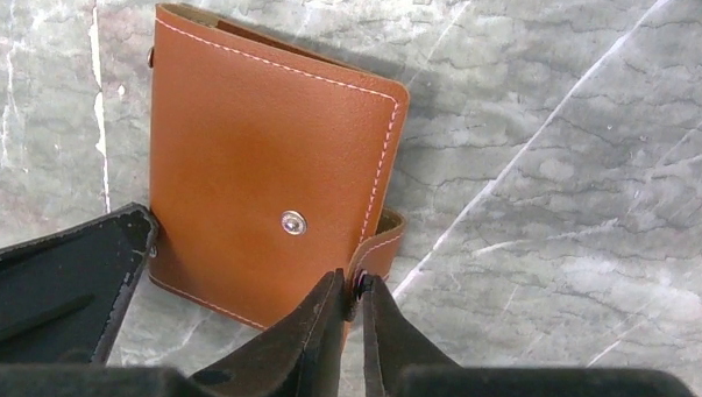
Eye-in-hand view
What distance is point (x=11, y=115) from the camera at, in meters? 0.188 m
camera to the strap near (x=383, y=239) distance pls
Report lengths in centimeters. 15.4 cm
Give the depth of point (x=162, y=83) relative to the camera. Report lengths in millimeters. 155 mm
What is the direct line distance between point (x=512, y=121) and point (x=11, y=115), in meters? 0.176 m
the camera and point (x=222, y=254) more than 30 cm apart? no
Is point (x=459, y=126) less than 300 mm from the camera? yes
